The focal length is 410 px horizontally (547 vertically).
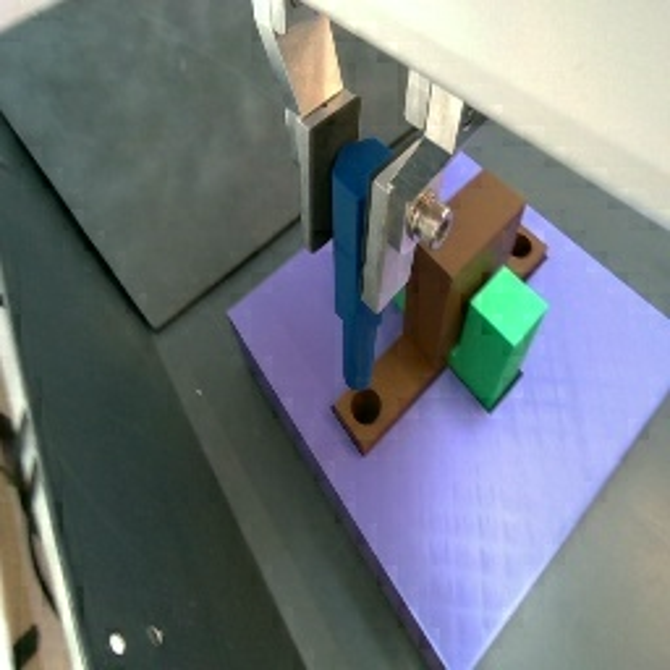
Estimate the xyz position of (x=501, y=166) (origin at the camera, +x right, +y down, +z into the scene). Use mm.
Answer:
(184, -136, 431)

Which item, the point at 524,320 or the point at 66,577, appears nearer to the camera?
the point at 66,577

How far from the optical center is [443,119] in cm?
9.7

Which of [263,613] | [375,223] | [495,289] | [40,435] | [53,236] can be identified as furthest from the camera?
[53,236]

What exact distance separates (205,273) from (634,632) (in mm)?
375

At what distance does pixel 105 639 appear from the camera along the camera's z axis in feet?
0.48

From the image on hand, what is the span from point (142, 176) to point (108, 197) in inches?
1.22

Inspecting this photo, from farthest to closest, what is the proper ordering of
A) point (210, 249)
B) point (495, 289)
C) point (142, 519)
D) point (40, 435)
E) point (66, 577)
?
point (210, 249), point (495, 289), point (142, 519), point (40, 435), point (66, 577)

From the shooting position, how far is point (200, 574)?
0.22 meters

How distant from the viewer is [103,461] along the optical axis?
0.670ft

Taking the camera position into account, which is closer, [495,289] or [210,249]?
[495,289]

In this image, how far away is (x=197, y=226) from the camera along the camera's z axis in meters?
0.38

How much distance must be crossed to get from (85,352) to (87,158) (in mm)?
155

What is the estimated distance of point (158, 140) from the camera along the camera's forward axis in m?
0.36

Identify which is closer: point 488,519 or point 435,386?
point 488,519

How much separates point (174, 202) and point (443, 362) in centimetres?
25.8

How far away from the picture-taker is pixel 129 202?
353mm

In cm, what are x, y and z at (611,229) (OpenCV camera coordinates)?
(26.7, -7.7, 38.1)

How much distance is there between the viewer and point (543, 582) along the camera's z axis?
0.857ft

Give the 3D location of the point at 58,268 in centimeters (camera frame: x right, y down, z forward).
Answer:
(-18.8, -3.7, 28.4)

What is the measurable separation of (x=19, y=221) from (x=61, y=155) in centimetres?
8.4

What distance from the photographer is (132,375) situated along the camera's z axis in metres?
0.29

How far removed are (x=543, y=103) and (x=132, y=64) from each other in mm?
374
